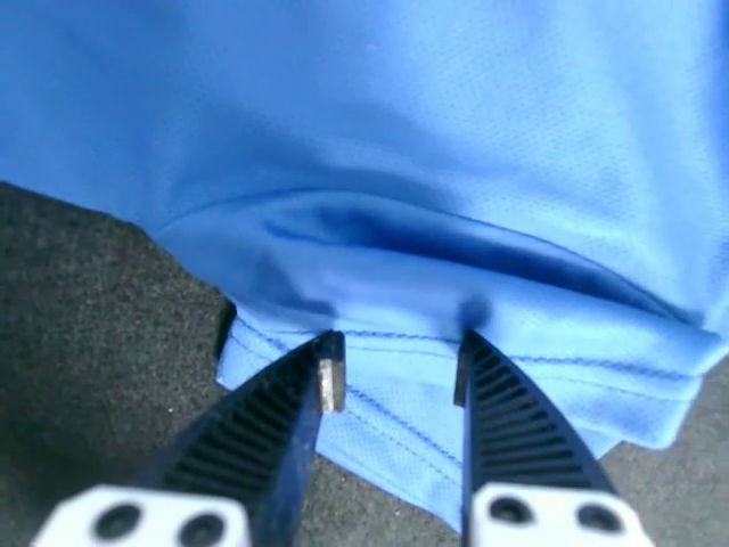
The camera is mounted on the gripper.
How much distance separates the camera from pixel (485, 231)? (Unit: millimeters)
The camera is 131 millimeters from pixel (485, 231).
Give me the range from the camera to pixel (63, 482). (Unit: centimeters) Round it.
Around 17 centimeters.
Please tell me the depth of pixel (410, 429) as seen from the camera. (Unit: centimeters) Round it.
Roughly 15 centimeters from the viewpoint.
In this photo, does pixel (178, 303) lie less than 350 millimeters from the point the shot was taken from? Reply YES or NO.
YES
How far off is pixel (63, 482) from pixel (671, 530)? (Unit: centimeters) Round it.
Estimated: 20 centimeters.
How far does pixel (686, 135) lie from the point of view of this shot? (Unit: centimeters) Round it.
I'd say 13 centimeters.
